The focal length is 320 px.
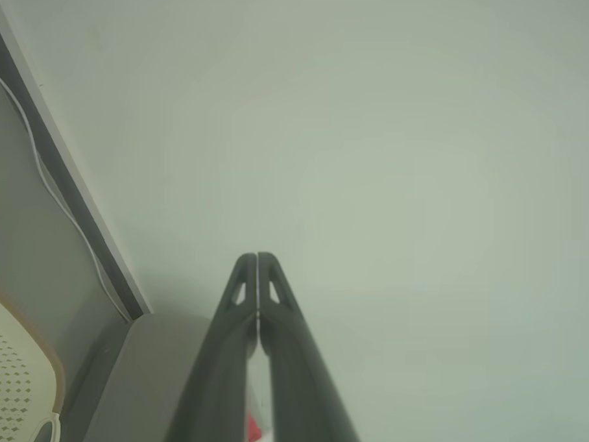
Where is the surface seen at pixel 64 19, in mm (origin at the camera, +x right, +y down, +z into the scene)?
(-390, -346, 501)

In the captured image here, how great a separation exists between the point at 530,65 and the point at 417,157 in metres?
0.228

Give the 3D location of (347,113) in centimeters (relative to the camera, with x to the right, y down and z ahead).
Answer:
(9.7, -19.9, 60.6)

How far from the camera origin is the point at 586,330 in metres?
0.904

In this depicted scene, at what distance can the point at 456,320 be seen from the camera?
2.939 feet

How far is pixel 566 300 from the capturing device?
0.848 metres

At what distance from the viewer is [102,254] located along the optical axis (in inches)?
29.46

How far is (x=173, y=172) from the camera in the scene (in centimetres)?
65.2

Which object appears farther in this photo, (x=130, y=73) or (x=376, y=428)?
(x=376, y=428)

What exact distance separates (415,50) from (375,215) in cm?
32.1

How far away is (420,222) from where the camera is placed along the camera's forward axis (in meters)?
0.732

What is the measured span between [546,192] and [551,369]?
2.171 feet

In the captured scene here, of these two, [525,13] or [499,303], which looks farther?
[499,303]

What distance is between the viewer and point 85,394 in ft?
1.933

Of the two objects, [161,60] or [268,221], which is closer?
[161,60]

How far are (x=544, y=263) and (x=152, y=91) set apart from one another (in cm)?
95.4

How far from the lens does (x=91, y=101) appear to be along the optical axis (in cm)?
57.1

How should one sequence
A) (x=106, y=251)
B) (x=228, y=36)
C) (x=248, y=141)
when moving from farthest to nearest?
(x=106, y=251) > (x=248, y=141) > (x=228, y=36)

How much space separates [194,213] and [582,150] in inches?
31.52

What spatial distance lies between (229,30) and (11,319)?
53.7 centimetres

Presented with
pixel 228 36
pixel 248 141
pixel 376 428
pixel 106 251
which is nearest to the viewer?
pixel 228 36

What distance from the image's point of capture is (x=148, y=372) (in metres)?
0.603

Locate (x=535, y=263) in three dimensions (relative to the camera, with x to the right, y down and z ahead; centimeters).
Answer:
(57.9, 10.4, 79.3)
